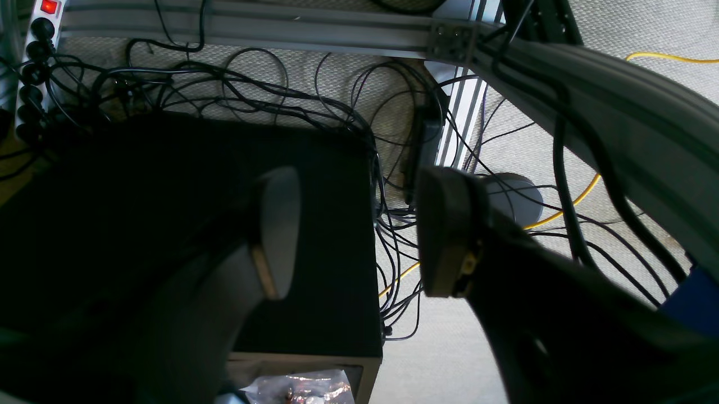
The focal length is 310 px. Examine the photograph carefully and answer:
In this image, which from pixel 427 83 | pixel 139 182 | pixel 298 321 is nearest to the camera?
pixel 298 321

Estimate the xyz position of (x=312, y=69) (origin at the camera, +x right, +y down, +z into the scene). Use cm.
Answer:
(-10.2, -26.1, 58.5)

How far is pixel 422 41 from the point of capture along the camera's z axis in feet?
1.68

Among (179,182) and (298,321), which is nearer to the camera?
(298,321)

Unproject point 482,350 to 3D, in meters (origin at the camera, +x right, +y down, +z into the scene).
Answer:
(0.425, 0.532, 1.109)

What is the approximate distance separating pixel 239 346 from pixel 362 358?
0.346ft

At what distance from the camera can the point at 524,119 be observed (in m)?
0.67

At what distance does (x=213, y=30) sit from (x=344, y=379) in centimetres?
54.4

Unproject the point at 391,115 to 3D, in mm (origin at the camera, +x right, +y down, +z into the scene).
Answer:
(53, -187, 635)

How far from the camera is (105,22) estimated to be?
1.582ft

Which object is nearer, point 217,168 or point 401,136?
point 217,168

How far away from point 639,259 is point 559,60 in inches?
33.61

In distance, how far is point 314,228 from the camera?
1.253 ft

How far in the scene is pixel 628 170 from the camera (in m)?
0.20

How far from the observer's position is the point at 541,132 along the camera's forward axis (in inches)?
27.14

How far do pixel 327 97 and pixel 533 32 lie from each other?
15.29 inches

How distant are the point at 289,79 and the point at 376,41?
188mm

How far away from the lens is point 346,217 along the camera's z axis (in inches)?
15.98

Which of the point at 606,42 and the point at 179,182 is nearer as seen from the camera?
the point at 179,182

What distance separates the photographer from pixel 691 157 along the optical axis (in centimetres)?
16.2

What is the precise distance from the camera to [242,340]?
26.3cm

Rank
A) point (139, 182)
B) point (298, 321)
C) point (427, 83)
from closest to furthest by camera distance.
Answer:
point (298, 321)
point (139, 182)
point (427, 83)

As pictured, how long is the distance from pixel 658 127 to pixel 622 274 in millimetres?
970
